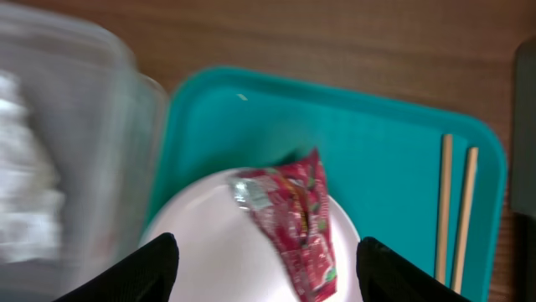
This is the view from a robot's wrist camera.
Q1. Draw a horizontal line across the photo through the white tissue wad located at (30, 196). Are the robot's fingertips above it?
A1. No.

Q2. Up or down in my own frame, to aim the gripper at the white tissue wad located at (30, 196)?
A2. down

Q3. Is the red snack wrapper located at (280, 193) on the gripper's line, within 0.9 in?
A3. No.

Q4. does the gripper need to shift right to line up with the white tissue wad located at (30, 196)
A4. No.

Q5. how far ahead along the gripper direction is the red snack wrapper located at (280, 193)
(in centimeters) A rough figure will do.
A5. 10

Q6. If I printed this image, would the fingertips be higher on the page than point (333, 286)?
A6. Yes.

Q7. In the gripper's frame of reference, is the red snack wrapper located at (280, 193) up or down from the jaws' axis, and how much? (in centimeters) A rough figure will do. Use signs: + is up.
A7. -4

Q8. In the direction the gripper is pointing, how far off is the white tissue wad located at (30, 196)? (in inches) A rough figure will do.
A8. 3

